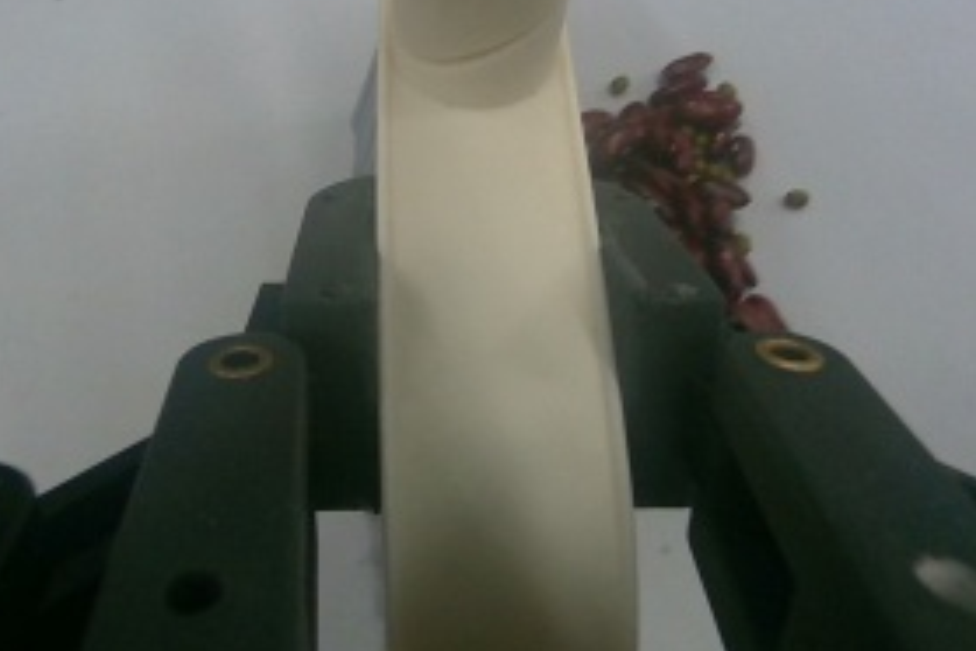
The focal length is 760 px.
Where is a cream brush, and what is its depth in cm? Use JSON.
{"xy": [498, 288], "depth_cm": 8.4}
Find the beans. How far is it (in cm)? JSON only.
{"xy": [690, 176], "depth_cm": 18.9}
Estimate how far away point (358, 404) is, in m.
0.08
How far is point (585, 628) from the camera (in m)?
0.07
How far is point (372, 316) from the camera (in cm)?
7.9
